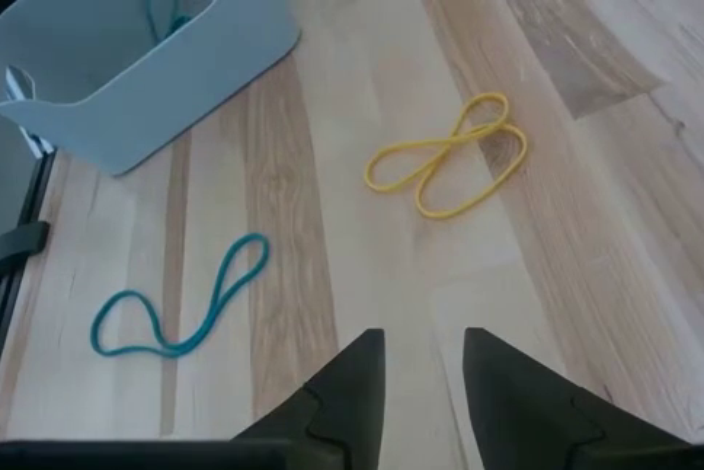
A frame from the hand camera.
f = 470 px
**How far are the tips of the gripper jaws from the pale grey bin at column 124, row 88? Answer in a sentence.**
Measured from the fingertips, the pale grey bin is 27.7 cm away.

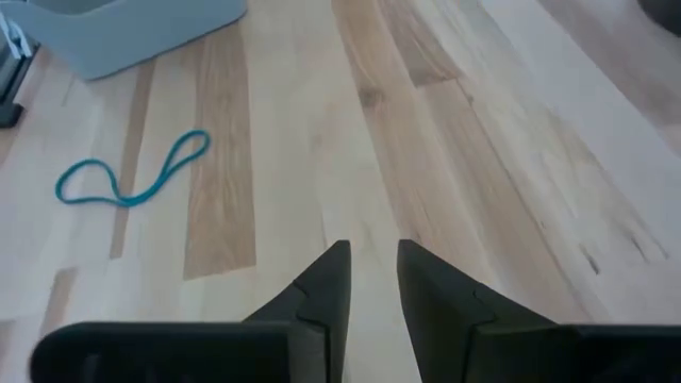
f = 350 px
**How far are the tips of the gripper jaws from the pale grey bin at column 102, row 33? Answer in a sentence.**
Measured from the fingertips, the pale grey bin is 32.7 cm away.

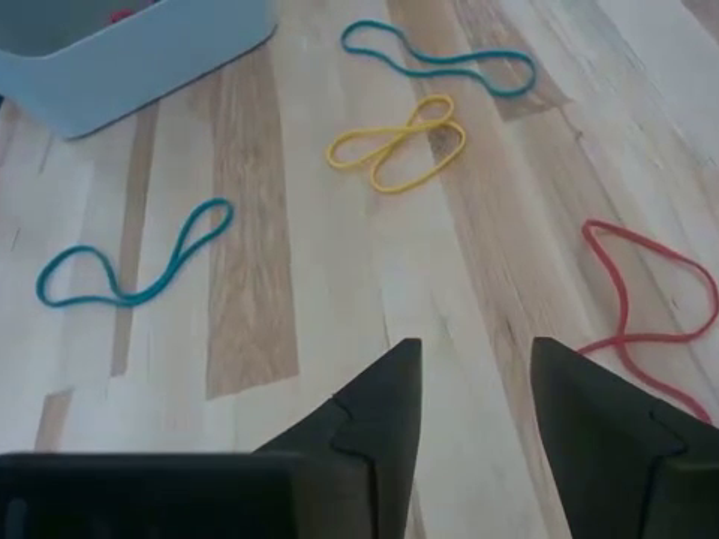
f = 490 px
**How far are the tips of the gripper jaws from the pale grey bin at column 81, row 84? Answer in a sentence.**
Measured from the fingertips, the pale grey bin is 34.4 cm away.

